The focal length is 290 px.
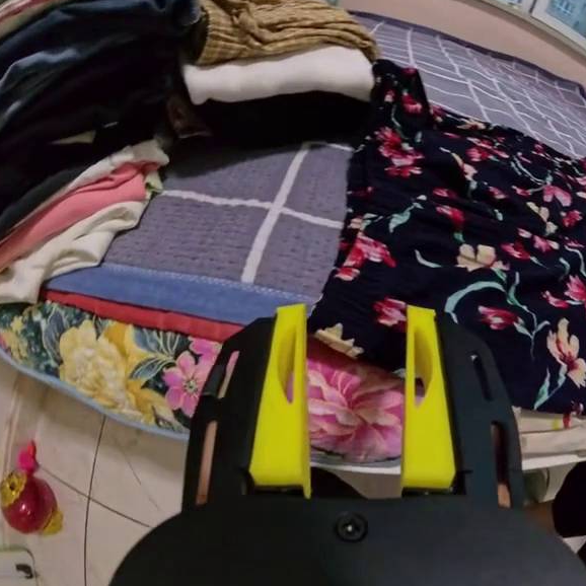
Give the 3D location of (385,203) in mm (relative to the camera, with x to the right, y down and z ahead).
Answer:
(89, -90, 265)

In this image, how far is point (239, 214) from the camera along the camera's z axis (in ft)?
0.898

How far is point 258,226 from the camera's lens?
26.4 centimetres

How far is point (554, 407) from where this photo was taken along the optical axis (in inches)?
6.75

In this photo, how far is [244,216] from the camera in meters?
0.272

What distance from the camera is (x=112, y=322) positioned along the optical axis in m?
0.224

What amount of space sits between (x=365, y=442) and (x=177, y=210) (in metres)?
0.276

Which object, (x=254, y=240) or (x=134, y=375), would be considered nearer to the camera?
(x=134, y=375)

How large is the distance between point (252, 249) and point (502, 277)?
0.229 m

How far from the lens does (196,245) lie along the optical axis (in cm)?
25.3

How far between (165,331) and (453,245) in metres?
0.267

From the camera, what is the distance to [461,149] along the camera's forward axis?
37.0 cm

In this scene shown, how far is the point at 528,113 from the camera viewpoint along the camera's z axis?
0.612 metres

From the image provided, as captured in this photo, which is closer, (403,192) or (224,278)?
(224,278)

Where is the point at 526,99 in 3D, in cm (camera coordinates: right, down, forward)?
(84.1, -77.8, 70.3)

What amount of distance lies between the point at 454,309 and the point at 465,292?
2.1 cm

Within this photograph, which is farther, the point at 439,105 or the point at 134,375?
the point at 439,105

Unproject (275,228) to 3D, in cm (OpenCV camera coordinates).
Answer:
(-1.7, -5.9, 26.4)

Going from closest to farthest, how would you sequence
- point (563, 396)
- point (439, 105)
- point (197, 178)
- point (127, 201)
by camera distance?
point (563, 396)
point (127, 201)
point (197, 178)
point (439, 105)

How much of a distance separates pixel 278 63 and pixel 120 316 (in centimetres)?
29.3

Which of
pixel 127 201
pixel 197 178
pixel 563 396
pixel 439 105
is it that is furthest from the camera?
pixel 439 105

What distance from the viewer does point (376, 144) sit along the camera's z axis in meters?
0.320

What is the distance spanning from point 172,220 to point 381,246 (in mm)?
203
